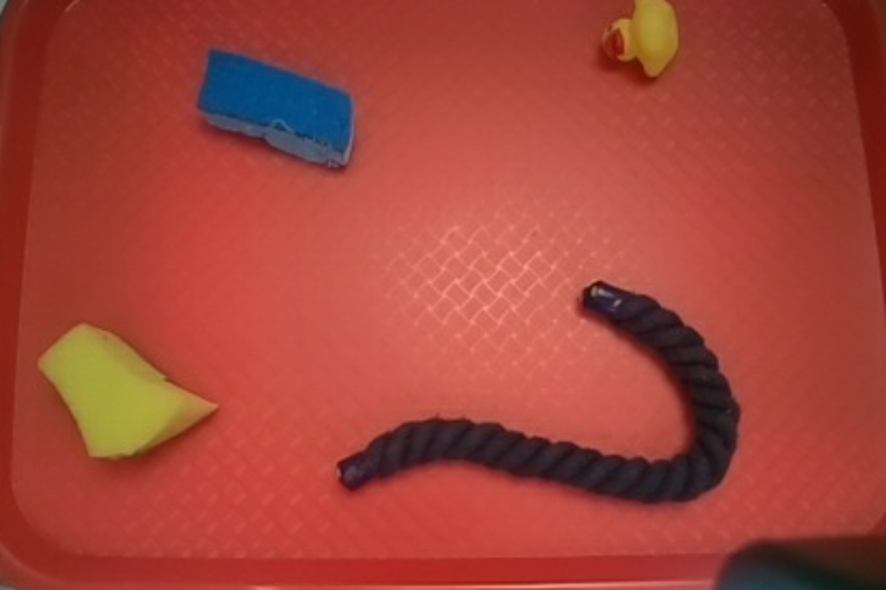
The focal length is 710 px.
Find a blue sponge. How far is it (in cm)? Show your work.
Pixel: (275, 104)
Edge pixels: (265, 142), (291, 72)
Span in the image = sqrt((291 - 265)^2 + (142 - 72)^2) = 75 px
Physical span: about 3.0 cm
Depth = focal length * physical span / span in the image = 710 * 3.0 / 75 = 28.4 cm
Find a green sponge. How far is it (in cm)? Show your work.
Pixel: (121, 397)
Edge pixels: (92, 327), (160, 444)
Span in the image = sqrt((160 - 92)^2 + (444 - 327)^2) = 135 px
Physical span: about 5.3 cm
Depth = focal length * physical span / span in the image = 710 * 5.3 / 135 = 27.9 cm
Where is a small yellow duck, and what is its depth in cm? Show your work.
Pixel: (642, 35)
Edge pixels: (621, 20), (676, 49)
Span in the image = sqrt((676 - 621)^2 + (49 - 20)^2) = 62 px
Physical span: about 2.7 cm
Depth = focal length * physical span / span in the image = 710 * 2.7 / 62 = 30.9 cm
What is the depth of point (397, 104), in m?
0.305
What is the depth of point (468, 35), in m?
0.309
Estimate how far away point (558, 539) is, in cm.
28.2
